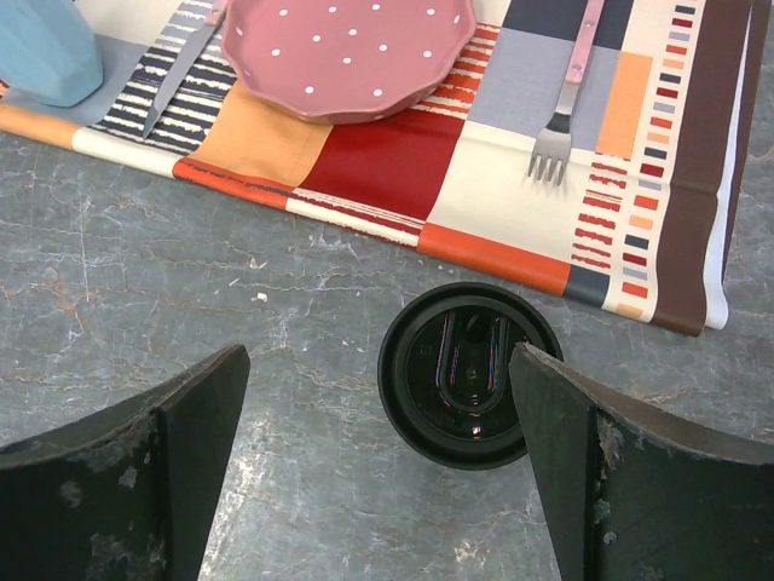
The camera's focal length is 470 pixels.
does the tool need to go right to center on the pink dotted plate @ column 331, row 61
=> No.
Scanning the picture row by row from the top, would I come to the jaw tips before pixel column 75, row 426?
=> Yes.
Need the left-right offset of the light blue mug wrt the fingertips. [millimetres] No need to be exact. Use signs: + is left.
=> 236
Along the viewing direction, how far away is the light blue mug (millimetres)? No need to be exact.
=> 336
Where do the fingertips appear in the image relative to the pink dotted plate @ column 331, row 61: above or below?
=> Below.
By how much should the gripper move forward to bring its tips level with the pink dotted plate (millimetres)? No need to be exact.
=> 289
